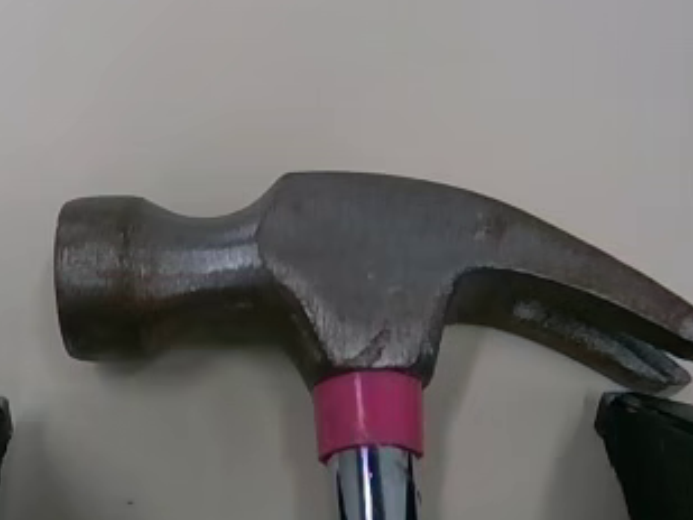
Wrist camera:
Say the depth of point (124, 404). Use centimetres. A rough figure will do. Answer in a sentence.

Relative to the camera, point (124, 404) sits at a depth of 11 cm.

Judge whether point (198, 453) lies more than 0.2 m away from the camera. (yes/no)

No.

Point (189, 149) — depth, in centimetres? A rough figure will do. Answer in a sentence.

Measured from the camera, point (189, 149) is 13 cm away.

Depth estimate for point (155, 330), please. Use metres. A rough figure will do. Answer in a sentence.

In this image, the depth of point (155, 330) is roughly 0.11 m.

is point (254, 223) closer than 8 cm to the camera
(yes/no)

No.

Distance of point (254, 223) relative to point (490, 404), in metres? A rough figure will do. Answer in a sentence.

From point (490, 404) to point (254, 223) it is 0.04 m.

